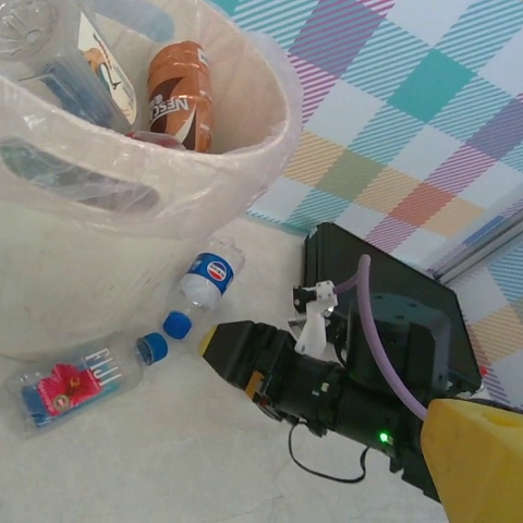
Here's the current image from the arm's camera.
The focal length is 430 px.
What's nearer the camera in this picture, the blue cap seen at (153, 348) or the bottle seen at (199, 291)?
Pretty sure it's the blue cap.
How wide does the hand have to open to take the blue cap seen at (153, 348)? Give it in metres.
Approximately 0.029 m.
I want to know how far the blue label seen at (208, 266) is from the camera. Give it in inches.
It's roughly 21.1 in from the lens.
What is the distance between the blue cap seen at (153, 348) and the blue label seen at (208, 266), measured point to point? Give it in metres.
I'd say 0.137 m.
